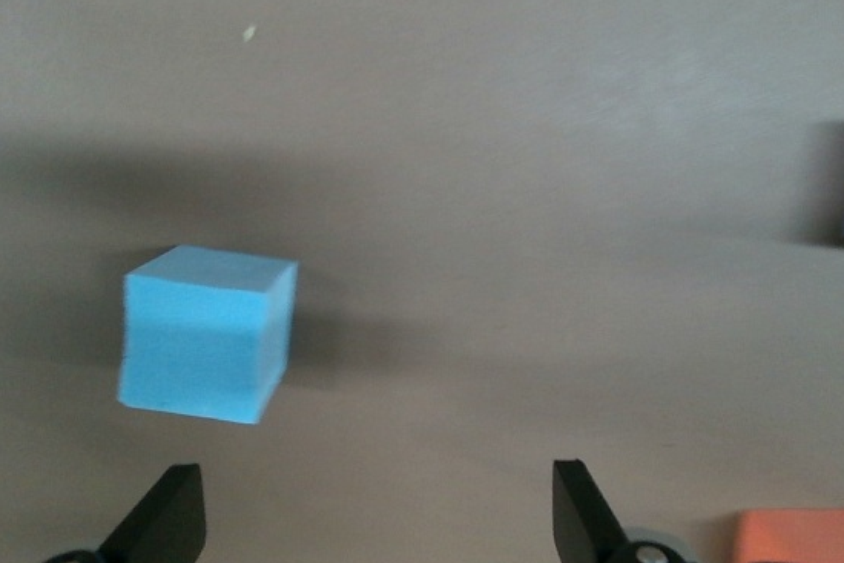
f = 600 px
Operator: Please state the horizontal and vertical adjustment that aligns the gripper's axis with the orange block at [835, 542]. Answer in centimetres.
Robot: 23.3 cm right / 10.8 cm down.
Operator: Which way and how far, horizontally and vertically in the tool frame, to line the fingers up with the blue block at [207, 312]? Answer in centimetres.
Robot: 7.6 cm left / 2.7 cm up.
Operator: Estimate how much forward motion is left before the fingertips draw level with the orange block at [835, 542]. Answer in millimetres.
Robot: 134 mm.
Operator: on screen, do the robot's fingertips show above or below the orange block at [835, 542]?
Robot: Above.
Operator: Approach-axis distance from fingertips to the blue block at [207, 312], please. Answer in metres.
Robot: 0.088 m.
